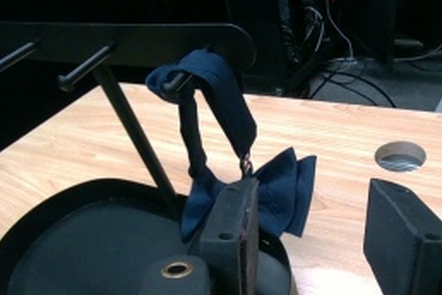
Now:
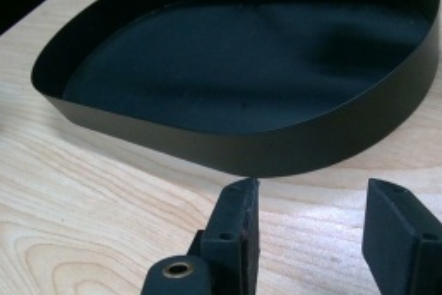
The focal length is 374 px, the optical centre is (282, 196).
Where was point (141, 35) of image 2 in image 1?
[86, 226]
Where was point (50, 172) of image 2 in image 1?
out of view
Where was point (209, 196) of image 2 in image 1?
out of view
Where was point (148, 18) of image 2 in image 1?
[94, 207]
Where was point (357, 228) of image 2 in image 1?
out of view
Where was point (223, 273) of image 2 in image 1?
on the gripper
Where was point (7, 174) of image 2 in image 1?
out of view
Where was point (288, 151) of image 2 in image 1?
out of view
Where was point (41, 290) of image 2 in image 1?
out of view
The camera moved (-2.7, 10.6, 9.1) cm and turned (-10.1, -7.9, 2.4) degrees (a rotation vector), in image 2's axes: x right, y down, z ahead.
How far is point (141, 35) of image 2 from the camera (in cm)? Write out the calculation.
In image 1: (86, 226)
Lens distortion: small
With the camera's turn undone = (86, 226) rotated by (10.1, 7.9, -2.4) degrees = (148, 167)
Disparity in y = 167 - 35 = 132 px
Pixels from centre = 167 - 196 = -29 px
Depth = (focal length · move down - pixels from centre · move ahead) / disparity = (374 · 10.6 - (-29) · 9.1) / 132 = (3964.4 - (-263.9)) / 132 = 4228.3 / 132 = 32.0 cm
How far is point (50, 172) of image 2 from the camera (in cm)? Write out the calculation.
In image 1: out of view, so can't triangulate
Depth by eye ≈ 24.0 cm
